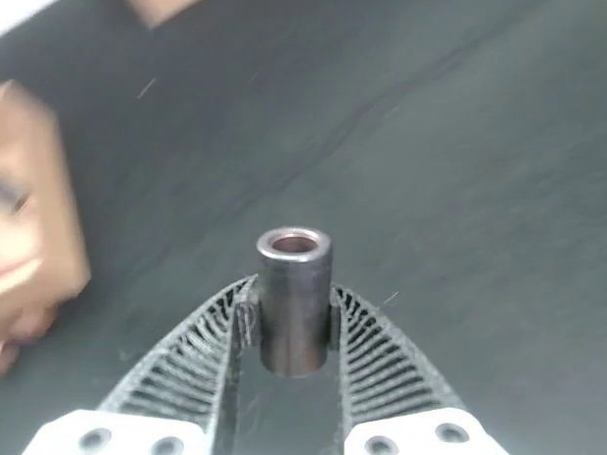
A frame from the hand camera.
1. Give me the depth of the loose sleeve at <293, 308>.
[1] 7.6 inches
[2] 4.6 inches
2
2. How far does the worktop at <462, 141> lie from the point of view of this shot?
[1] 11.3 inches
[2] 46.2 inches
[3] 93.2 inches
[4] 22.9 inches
1
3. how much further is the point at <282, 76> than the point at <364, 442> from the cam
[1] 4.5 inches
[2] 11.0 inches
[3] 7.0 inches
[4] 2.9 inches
2
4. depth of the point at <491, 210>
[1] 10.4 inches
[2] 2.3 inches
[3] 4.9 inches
1
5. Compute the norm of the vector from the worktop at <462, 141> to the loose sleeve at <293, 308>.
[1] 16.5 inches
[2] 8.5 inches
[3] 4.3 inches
2
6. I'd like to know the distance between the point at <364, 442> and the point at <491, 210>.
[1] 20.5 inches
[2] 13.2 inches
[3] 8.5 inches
3
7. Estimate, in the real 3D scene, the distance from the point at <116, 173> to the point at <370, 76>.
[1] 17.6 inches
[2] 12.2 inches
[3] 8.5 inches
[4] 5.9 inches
3
